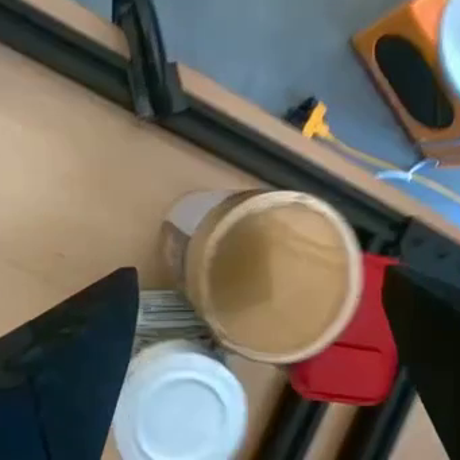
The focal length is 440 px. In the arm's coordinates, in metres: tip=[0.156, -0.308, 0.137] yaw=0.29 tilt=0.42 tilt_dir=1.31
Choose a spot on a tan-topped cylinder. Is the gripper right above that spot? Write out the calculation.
Tan-topped cylinder: pixel (262, 248)
Where the gripper would land: (224, 274)
Error right in the picture ≈ 0.013 m
Error up in the picture ≈ 0.008 m
Picture right, in the arm's axes = (cos(yaw), sin(yaw)) = (cos(0.29), sin(0.29)) = (0.958, 0.286)
Picture up, in the arm's axes = (-sin(yaw), cos(yaw)) = (-0.286, 0.958)
Move = error right · picture right + error up · picture up = 0.013 · (0.958, 0.286) + 0.008 · (-0.286, 0.958) = (0.010, 0.011) m
Target = tip + move = (0.156, -0.308) + (0.010, 0.011) = (0.166, -0.297) m
Length of the move = √(0.010² + 0.011²) = 0.015 m
Lined up (within 0.02 m)? 0.015 < 0.02, so yes
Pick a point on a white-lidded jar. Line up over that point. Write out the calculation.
White-lidded jar: pixel (181, 404)
Where the gripper would land: (224, 274)
Error right in the picture ≈ -0.013 m
Error up in the picture ≈ -0.044 m
Picture right, in the arm's axes = (cos(yaw), sin(yaw)) = (cos(0.29), sin(0.29)) = (0.958, 0.286)
Picture up, in the arm's axes = (-sin(yaw), cos(yaw)) = (-0.286, 0.958)
Move = error right · picture right + error up · picture up = -0.013 · (0.958, 0.286) + (-0.044) · (-0.286, 0.958) = (0.000, -0.046) m
Target = tip + move = (0.156, -0.308) + (0.000, -0.046) = (0.156, -0.354) m
Length of the move = √(0.000² + (-0.046)²) = 0.046 m
Lined up before the move (within 0.02 m)? 0.046 ≥ 0.02, so no
